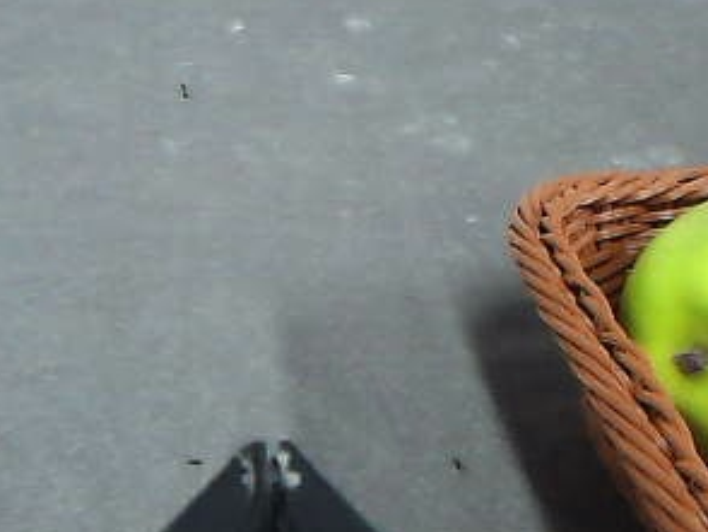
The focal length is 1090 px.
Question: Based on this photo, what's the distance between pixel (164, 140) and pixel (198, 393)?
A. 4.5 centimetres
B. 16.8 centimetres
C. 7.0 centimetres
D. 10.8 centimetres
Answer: B. 16.8 centimetres

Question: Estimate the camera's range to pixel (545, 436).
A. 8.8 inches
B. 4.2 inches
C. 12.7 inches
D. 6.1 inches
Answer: C. 12.7 inches

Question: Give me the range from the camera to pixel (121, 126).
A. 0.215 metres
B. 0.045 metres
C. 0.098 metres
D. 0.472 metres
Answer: D. 0.472 metres

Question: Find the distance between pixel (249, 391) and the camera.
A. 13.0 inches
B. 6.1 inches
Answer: A. 13.0 inches

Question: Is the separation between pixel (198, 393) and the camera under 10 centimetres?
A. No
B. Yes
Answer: A. No

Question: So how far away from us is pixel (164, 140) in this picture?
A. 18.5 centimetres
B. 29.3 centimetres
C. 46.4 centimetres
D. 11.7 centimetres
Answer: C. 46.4 centimetres

